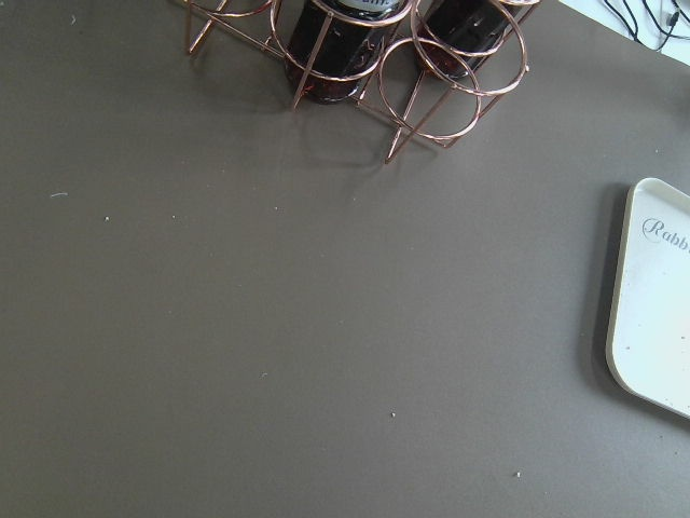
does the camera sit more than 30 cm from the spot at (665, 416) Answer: Yes.
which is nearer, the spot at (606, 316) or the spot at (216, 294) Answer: The spot at (216, 294).
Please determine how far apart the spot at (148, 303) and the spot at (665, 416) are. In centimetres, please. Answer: 44.7 cm.
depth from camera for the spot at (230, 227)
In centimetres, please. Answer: 36.6 cm.
